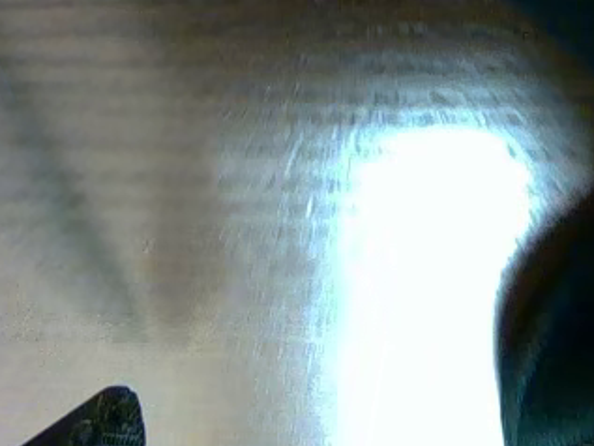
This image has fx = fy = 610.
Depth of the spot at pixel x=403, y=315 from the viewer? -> approx. 3.7 in
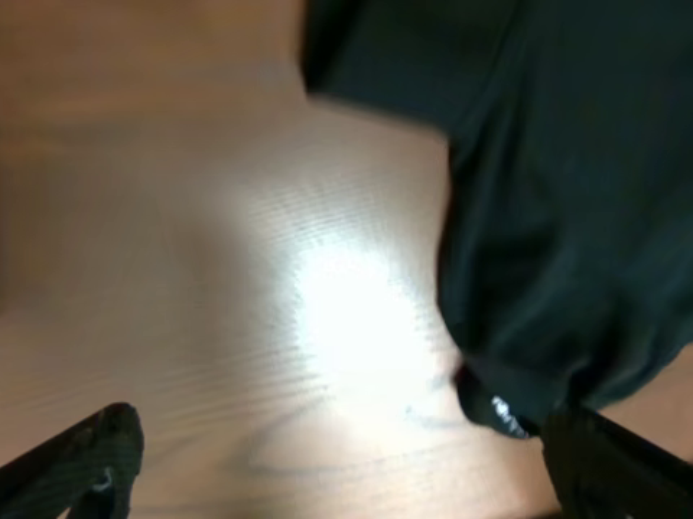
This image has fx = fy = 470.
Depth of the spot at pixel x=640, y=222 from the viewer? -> approx. 10.9 in
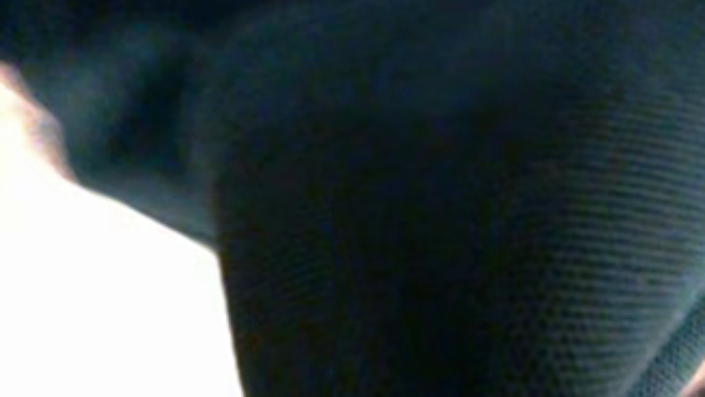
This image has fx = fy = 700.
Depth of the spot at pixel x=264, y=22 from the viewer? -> approx. 5.8 in
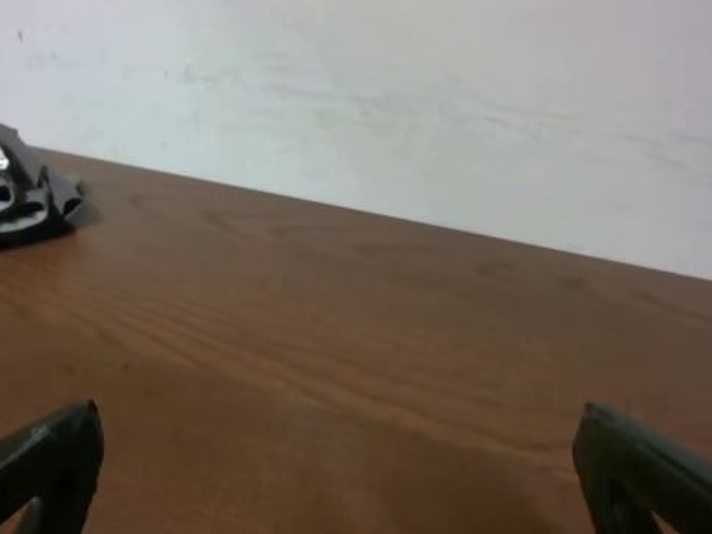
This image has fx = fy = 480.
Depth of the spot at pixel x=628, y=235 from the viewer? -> approx. 22.2 in
